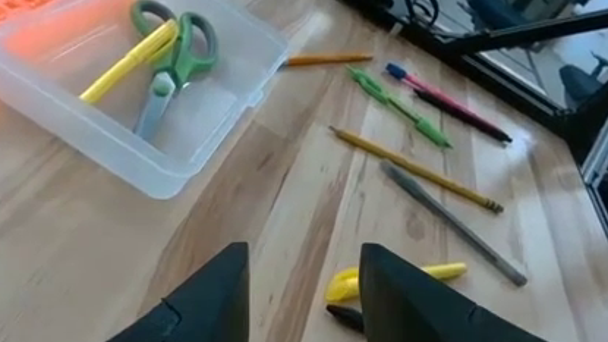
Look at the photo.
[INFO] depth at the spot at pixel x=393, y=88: 56 centimetres
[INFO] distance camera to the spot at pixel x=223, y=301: 7 centimetres
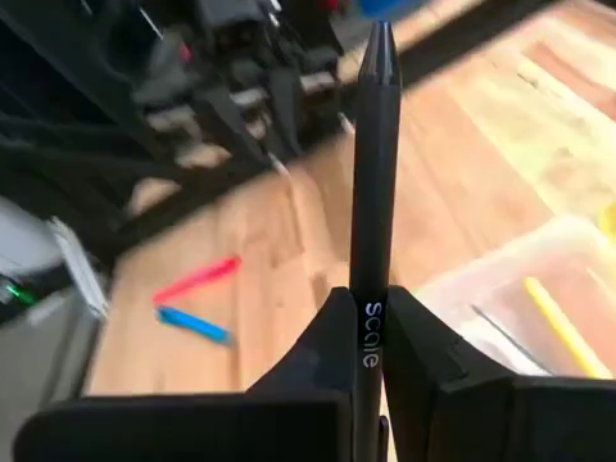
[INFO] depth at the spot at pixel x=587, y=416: 3 centimetres
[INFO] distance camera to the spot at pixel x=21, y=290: 74 centimetres
